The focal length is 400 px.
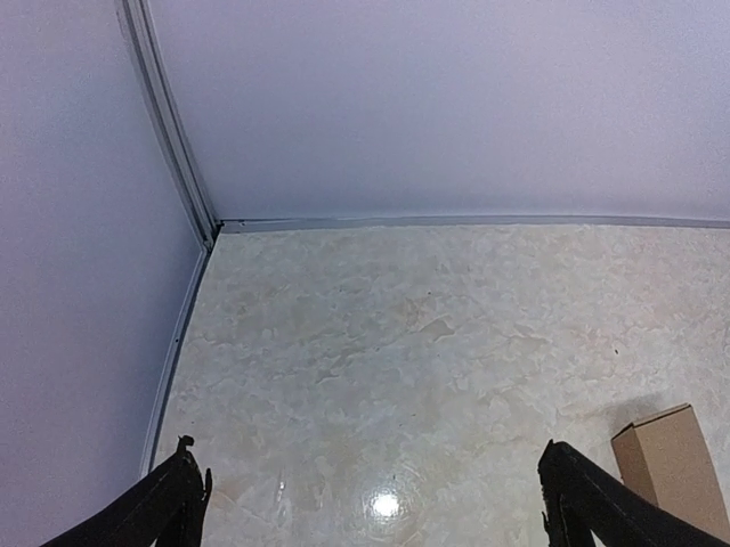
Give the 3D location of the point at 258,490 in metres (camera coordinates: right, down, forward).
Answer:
(-0.112, 0.224, 0.367)

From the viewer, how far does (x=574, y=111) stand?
495 mm

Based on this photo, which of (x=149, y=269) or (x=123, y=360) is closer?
(x=123, y=360)

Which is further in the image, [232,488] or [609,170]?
[609,170]

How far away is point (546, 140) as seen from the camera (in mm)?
535

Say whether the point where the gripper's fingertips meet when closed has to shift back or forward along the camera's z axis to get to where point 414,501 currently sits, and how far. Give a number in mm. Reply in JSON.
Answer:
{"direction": "forward", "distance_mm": 262}

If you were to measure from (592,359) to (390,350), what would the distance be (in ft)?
0.849

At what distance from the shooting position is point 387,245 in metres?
0.593

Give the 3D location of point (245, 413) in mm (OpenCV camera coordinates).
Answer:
(-137, 158, 428)

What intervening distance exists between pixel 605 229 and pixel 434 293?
340 mm

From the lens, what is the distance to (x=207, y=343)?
1.609ft

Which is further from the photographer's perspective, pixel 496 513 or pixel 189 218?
pixel 189 218

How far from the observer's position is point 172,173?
0.541 metres

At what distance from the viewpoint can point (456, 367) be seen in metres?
0.456

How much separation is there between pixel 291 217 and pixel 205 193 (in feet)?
0.484

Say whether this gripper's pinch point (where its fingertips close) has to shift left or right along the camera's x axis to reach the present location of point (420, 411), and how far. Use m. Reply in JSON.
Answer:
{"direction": "right", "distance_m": 0.058}

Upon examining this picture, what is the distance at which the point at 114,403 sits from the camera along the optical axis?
1.246ft

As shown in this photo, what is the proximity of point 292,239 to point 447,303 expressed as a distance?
0.255 m

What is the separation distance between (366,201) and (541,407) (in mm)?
397

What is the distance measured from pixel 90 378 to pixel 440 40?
1.830ft

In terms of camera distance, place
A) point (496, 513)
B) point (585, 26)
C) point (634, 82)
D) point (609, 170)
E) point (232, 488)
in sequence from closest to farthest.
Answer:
point (496, 513) < point (232, 488) < point (585, 26) < point (634, 82) < point (609, 170)

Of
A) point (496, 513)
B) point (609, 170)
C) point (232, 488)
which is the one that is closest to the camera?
point (496, 513)

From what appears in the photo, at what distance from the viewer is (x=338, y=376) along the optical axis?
17.97 inches

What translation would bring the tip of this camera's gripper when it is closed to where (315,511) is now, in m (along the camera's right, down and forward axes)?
(-0.052, 0.186, 0.259)

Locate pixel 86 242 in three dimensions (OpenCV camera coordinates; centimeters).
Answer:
(-29.3, -3.4, 35.1)

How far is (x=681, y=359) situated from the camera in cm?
42.9

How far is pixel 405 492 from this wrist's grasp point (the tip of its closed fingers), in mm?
320
